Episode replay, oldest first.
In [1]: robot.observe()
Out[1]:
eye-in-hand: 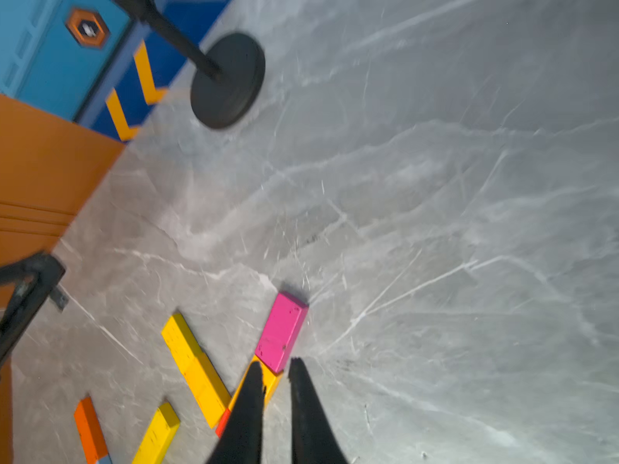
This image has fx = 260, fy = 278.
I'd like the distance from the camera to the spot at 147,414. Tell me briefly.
Roughly 31.9 cm.
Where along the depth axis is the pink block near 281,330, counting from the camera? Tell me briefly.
Maybe 23.7 cm.
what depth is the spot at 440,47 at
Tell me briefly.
Roughly 22.1 cm from the viewpoint.
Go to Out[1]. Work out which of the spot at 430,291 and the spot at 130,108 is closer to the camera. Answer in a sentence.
The spot at 430,291 is in front.
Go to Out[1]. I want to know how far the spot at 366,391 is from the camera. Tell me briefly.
About 21.5 cm from the camera.
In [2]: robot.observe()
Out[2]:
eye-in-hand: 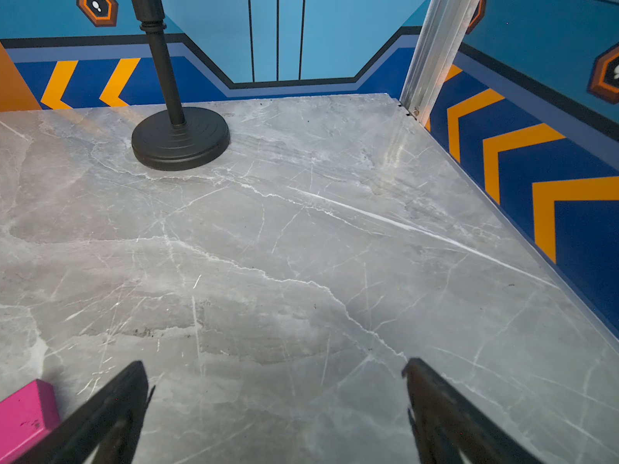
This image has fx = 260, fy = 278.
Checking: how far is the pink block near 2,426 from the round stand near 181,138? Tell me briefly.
Roughly 25.6 cm in a straight line.
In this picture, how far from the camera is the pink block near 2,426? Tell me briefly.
11.9 cm.
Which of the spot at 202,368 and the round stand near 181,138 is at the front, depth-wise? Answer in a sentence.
The closer one is the spot at 202,368.
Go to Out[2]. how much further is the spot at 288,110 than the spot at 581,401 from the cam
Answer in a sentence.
My estimate is 20.0 cm.
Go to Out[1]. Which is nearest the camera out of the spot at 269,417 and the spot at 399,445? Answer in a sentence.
It looks like the spot at 399,445 is nearer.
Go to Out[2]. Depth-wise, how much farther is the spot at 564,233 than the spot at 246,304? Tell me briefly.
by 10.5 cm
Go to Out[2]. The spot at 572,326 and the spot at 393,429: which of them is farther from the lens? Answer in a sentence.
The spot at 572,326 lies farther out.
